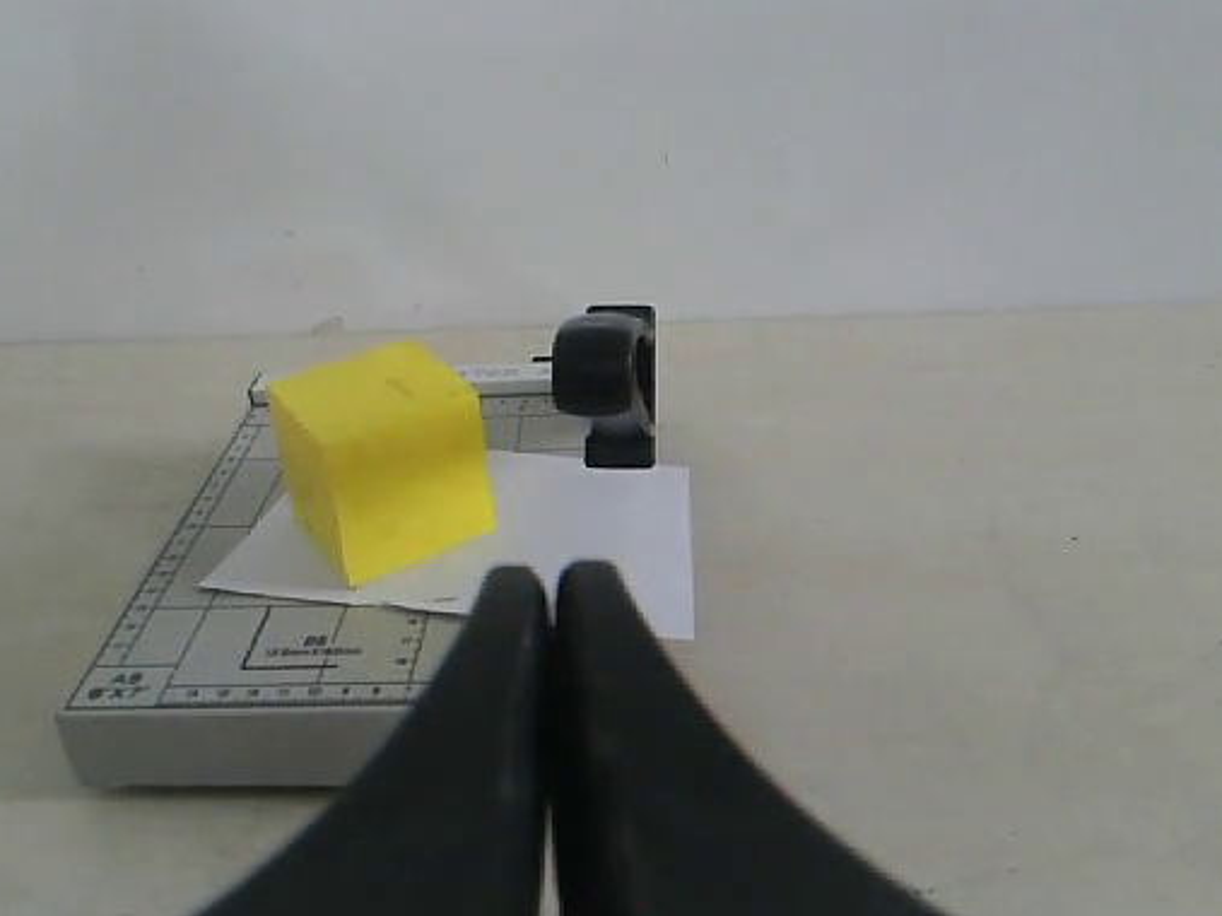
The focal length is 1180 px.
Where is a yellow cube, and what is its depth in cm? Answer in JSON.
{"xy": [379, 430], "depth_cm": 42.0}
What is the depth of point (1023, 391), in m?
0.600
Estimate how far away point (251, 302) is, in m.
0.743
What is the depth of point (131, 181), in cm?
71.4
